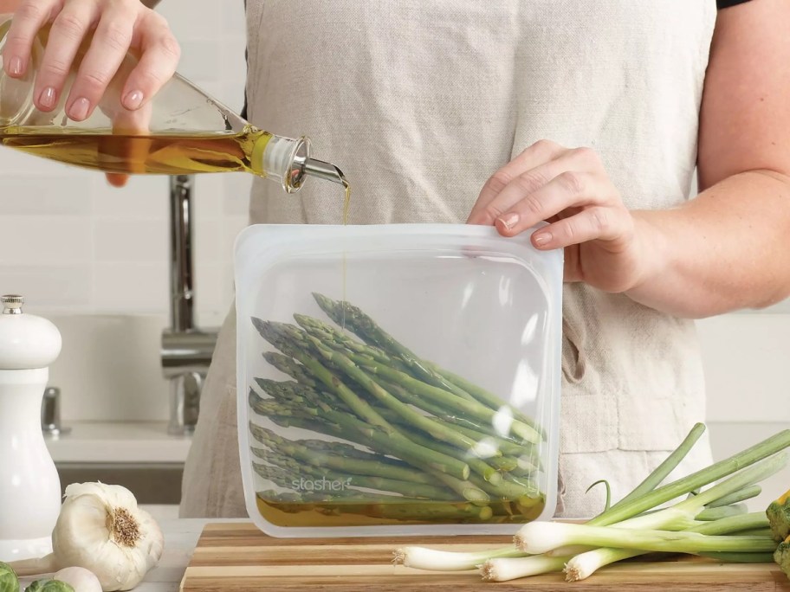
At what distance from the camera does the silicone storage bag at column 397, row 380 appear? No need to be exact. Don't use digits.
eighty-seven centimetres
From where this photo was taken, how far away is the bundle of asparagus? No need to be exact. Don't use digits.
eighty-seven centimetres
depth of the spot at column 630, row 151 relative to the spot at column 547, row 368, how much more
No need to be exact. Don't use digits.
twenty centimetres
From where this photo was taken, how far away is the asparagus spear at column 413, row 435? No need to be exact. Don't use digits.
eighty-eight centimetres
